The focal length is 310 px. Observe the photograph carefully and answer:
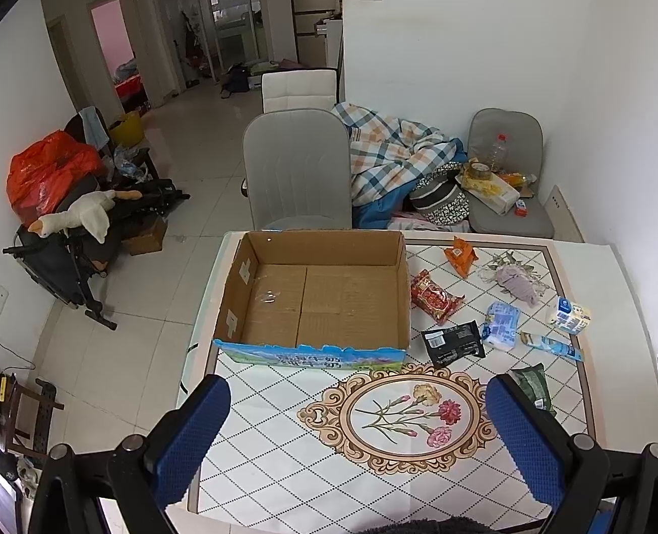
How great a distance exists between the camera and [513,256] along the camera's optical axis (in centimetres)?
64.8

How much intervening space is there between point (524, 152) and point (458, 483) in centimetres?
130.0

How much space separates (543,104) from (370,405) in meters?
1.30

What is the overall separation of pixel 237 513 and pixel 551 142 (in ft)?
5.39

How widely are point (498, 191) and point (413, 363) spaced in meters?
1.01

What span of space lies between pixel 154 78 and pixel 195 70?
0.67 metres

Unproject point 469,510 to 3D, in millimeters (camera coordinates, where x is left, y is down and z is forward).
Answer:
(-212, 384, 335)

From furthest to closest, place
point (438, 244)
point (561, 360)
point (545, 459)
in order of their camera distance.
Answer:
1. point (438, 244)
2. point (561, 360)
3. point (545, 459)

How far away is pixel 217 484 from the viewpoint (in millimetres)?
404

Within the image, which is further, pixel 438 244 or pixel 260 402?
pixel 438 244

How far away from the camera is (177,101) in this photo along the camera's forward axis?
321.1 centimetres

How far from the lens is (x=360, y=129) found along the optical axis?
122.2 centimetres

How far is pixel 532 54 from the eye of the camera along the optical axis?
772 millimetres

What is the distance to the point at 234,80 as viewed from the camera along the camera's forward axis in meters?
3.07

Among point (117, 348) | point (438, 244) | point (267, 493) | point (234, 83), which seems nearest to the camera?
point (267, 493)

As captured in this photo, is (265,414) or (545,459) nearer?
(545,459)

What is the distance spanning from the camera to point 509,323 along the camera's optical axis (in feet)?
1.74

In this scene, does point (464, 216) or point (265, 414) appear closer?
point (265, 414)

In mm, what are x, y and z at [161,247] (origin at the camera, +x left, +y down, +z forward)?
(1112, -140, 1827)

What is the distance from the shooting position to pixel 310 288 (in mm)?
646

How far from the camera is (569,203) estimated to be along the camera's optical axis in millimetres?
1006

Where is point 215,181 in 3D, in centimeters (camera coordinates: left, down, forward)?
(86.5, -64.6, 216.2)

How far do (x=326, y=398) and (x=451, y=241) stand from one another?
459mm
